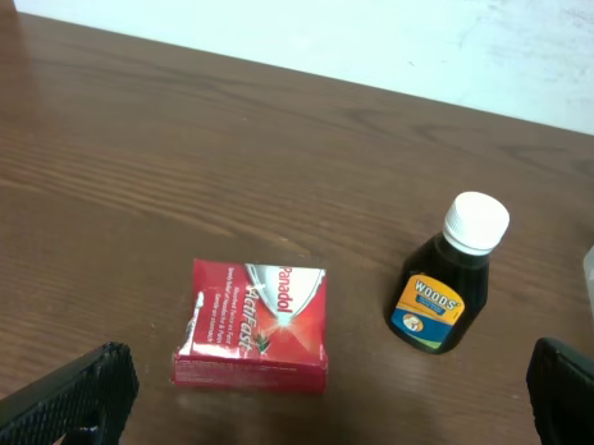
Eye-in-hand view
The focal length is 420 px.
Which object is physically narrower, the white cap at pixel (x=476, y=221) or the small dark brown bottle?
white cap
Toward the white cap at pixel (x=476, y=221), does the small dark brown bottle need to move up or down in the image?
up
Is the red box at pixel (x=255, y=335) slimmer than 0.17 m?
Yes
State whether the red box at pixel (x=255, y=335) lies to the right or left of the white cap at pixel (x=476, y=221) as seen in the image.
left
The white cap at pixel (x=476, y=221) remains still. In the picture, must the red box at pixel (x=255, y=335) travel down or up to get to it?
up
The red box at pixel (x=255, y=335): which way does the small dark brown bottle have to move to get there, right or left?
left
